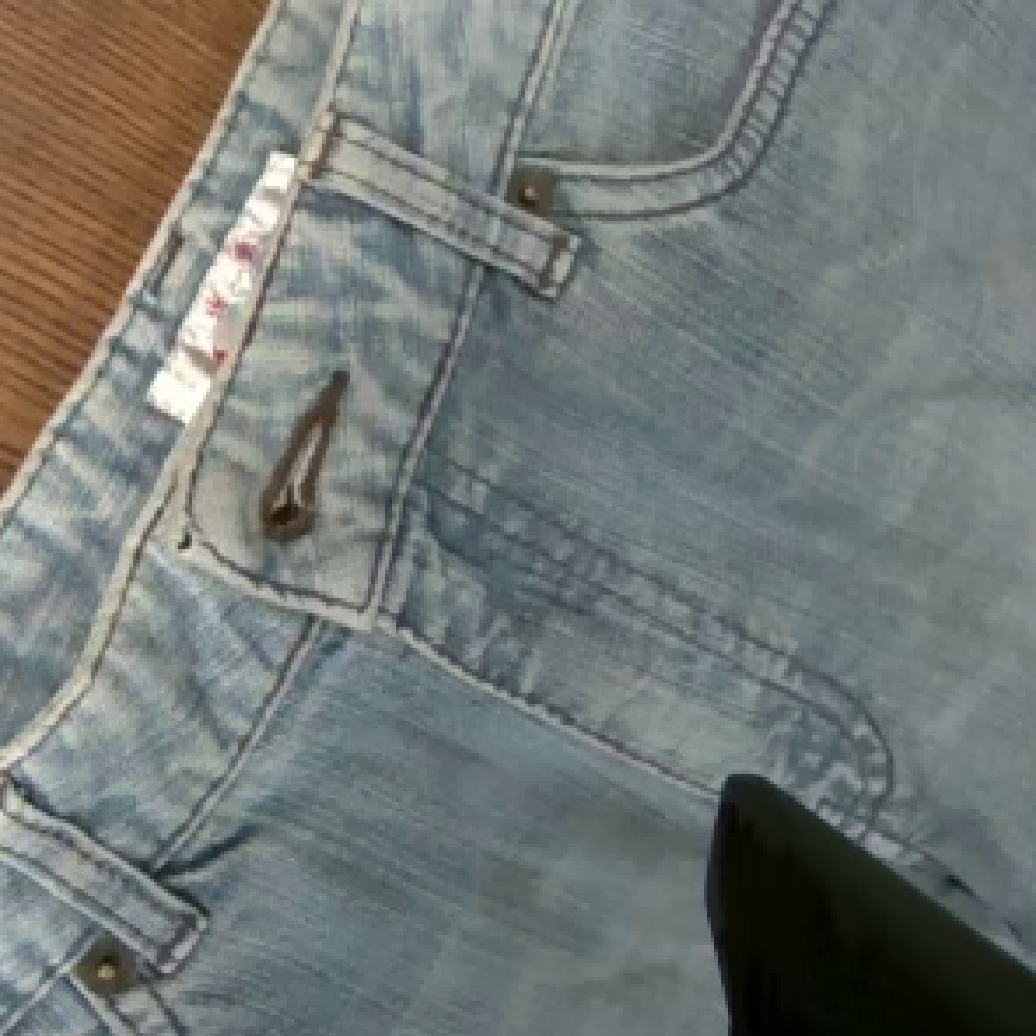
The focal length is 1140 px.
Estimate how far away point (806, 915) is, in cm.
7.6
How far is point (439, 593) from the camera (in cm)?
21.8
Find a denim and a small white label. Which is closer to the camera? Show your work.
Denim: pixel (866, 281), depth ≈ 23.8 cm
Small white label: pixel (215, 323), depth ≈ 20.4 cm
Depths: 20.4 < 23.8
Closer: small white label
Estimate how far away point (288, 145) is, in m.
0.204
